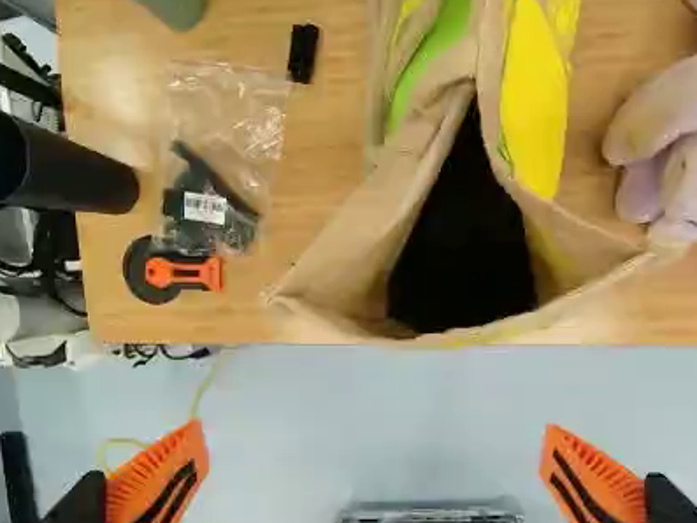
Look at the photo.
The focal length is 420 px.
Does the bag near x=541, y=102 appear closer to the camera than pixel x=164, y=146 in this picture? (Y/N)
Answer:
Y
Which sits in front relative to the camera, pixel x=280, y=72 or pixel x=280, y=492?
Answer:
pixel x=280, y=72
